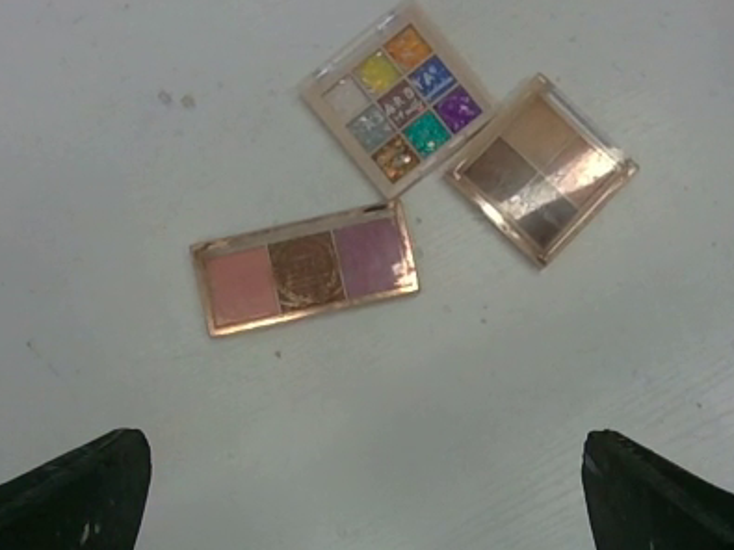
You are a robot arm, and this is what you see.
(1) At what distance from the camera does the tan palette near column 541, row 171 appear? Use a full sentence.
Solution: The distance from the camera to the tan palette near column 541, row 171 is 35.2 cm.
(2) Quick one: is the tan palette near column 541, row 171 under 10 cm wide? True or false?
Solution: true
